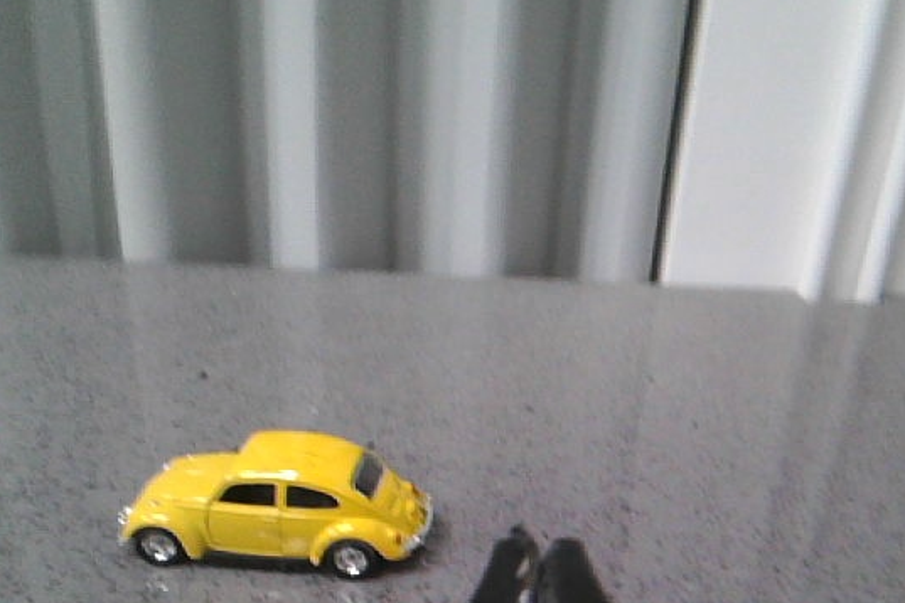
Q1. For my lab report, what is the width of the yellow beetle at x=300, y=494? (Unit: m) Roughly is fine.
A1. 0.05

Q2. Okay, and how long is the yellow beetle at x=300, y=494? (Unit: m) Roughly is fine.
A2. 0.11

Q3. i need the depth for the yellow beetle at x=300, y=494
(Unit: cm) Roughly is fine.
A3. 30

